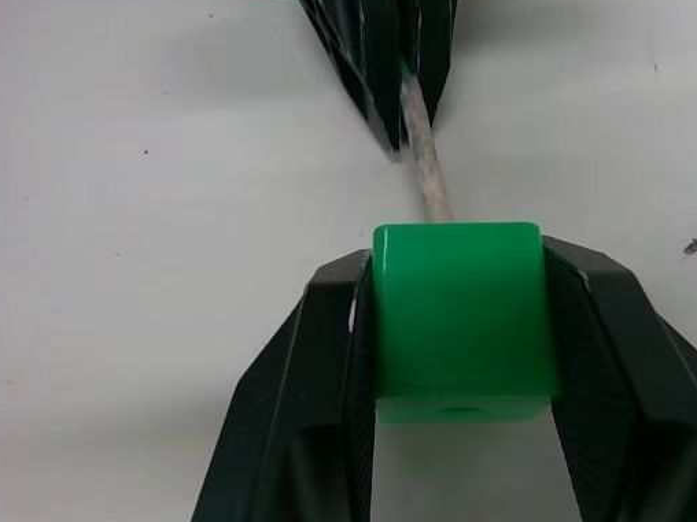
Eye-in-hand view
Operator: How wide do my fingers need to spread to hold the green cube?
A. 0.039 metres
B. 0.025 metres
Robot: B
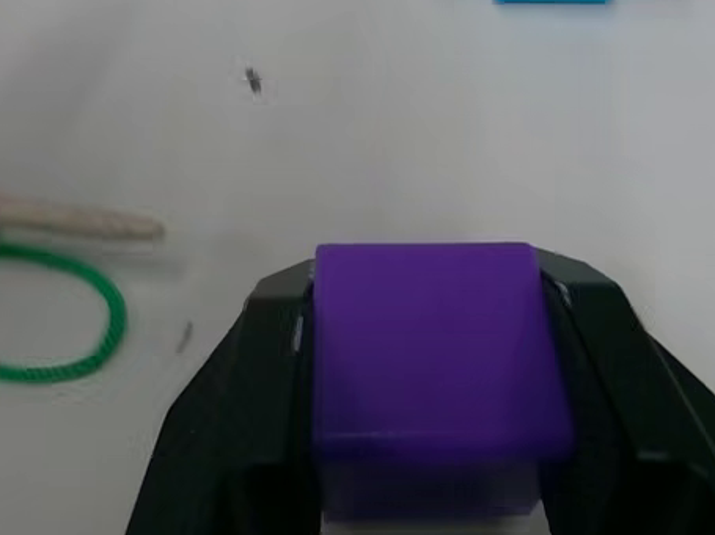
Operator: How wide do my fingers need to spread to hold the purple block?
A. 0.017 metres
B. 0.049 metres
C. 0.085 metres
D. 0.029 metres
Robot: D
